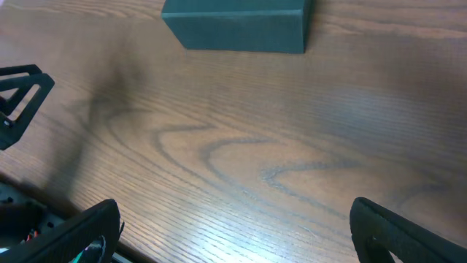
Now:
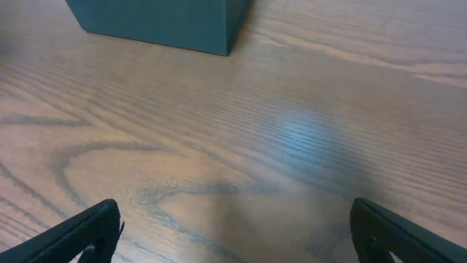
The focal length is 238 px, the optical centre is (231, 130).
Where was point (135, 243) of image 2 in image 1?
[265, 203]
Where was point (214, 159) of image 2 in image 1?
[307, 145]
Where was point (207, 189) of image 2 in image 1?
[305, 167]
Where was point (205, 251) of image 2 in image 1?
[310, 206]
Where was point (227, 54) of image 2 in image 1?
[303, 52]
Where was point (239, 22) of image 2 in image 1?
[310, 15]
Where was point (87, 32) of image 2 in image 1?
[188, 49]
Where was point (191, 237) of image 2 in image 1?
[299, 198]
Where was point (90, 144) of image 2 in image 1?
[219, 141]
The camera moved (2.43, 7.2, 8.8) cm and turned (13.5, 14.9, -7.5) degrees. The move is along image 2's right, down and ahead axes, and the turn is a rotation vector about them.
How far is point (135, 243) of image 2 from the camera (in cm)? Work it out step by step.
In image 1: (265, 203)
Lens distortion: small
With the camera's turn undone = (265, 203) rotated by (-13.5, -14.9, 7.5) degrees = (188, 271)
Disparity in x = 188 - 135 = 53 px
Pixels from centre = 188 - 231 = -43 px
Depth = (focal length * move right - pixels from centre * move ahead) / disparity = (238 * 2.43 - (-43) * 8.8) / 53 = (578.34 - (-378.4)) / 53 = 956.74 / 53 = 18.1 cm
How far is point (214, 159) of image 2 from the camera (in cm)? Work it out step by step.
In image 1: (307, 145)
Lens distortion: small
With the camera's turn undone = (307, 145) rotated by (-13.5, -14.9, 7.5) degrees = (238, 207)
Disparity in y = 207 - 159 = 48 px
Pixels from centre = 207 - 130 = 77 px
Depth = (focal length * move down - pixels from centre * move ahead) / disparity = (238 * 7.2 - 77 * 8.8) / 48 = (1713.6 - 677.6) / 48 = 1036 / 48 = 21.6 cm
